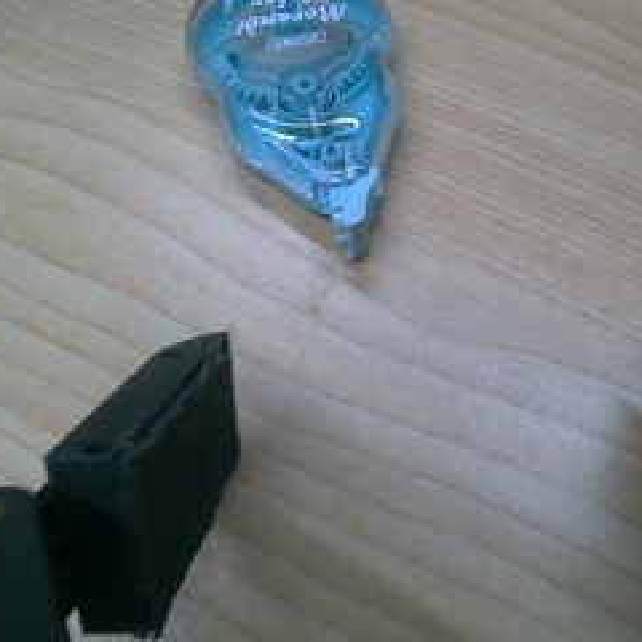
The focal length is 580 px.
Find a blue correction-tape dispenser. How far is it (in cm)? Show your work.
Location: (290, 57)
Edge pixels: (223, 129), (394, 129)
Span in the image = 394 - 223 = 171 px
Physical span ≈ 3.9 cm
Distance from the camera = focal length × physical span / span in the image = 580 × 3.9 / 171 = 13.2 cm
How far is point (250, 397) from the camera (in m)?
0.108
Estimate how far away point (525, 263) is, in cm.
12.3
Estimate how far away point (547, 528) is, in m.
0.097
